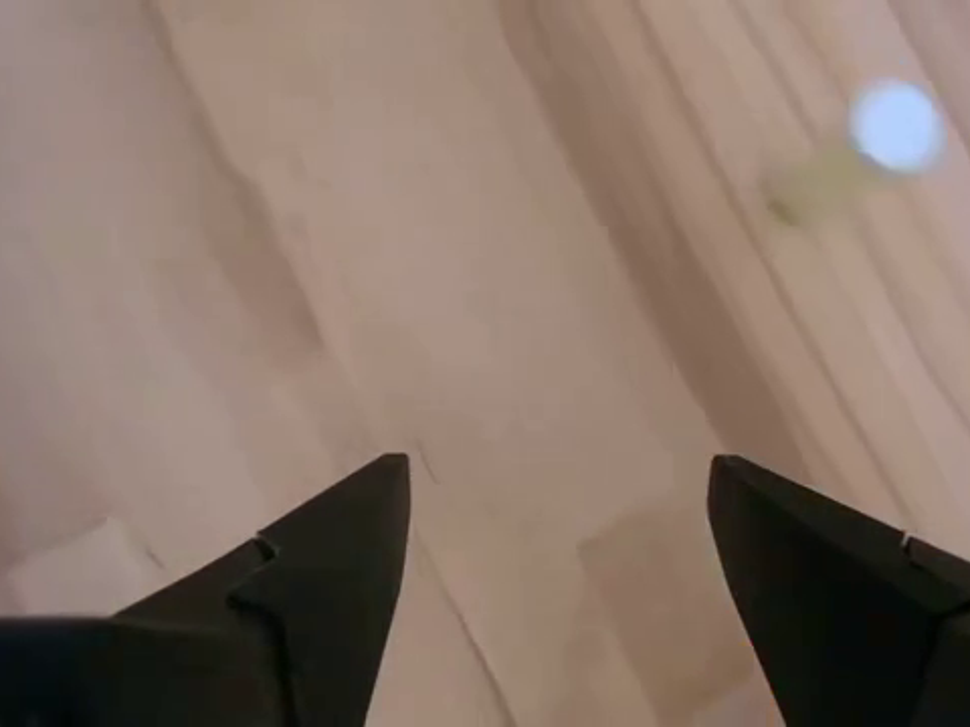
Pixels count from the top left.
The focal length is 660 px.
Please work out how wide the white cap near column 900, row 134 is.
Answer:
2.7 cm
